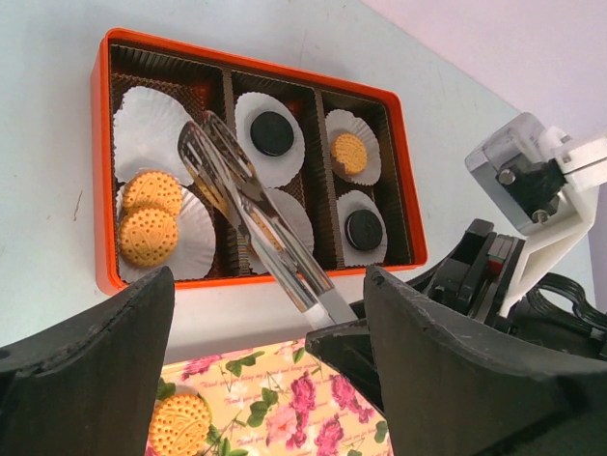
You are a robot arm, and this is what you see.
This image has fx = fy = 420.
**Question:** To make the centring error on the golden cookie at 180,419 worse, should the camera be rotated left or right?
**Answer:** Right.

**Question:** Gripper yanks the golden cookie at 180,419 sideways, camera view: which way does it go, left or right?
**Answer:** Right.

